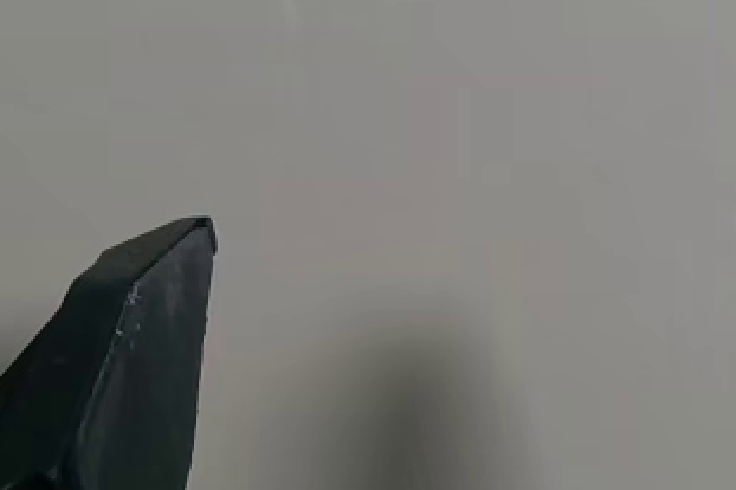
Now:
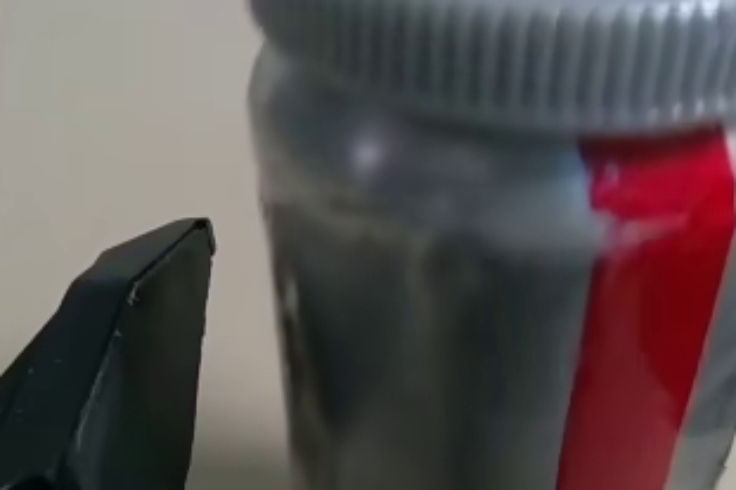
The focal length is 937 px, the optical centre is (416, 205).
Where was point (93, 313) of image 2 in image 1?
on the gripper
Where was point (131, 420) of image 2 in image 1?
on the gripper
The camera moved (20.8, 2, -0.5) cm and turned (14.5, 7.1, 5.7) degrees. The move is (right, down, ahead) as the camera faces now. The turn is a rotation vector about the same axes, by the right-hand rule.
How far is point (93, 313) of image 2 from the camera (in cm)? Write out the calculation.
In image 1: it moves with the camera, so can't triangulate
Depth by eye: about 9.5 cm
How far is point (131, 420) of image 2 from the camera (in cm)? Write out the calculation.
In image 1: it moves with the camera, so can't triangulate
Depth by eye: about 9.3 cm
